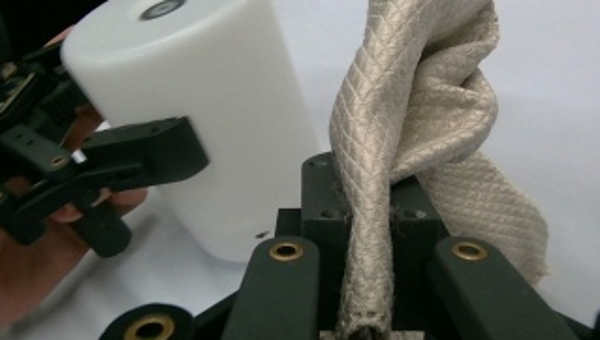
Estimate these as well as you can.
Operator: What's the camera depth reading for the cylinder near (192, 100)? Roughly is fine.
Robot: Approximately 15 centimetres.
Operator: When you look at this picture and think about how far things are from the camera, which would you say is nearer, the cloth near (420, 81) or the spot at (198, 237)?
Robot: The cloth near (420, 81).
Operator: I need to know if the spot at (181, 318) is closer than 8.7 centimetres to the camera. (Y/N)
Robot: Y.
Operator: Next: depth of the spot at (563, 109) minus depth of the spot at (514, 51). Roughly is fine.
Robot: Approximately -4 centimetres.
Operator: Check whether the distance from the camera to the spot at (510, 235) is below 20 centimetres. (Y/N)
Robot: Y.
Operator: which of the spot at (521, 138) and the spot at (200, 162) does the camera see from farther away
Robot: The spot at (521, 138).
